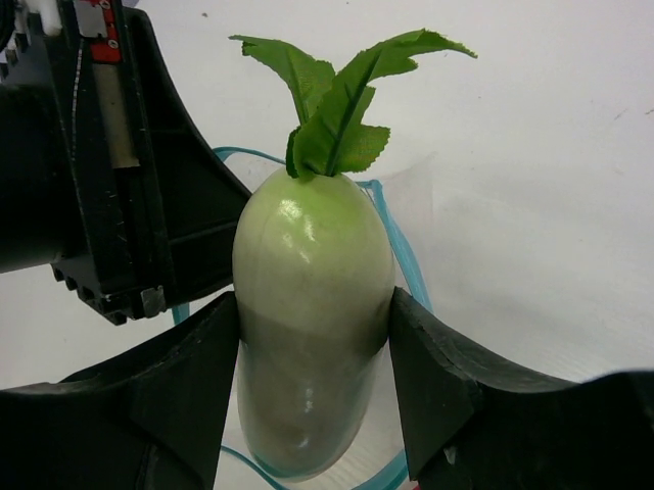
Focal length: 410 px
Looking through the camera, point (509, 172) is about 30.4 centimeters away.
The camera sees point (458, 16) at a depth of 36.9 centimeters.
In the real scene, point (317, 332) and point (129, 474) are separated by 6.3 centimeters, point to point.
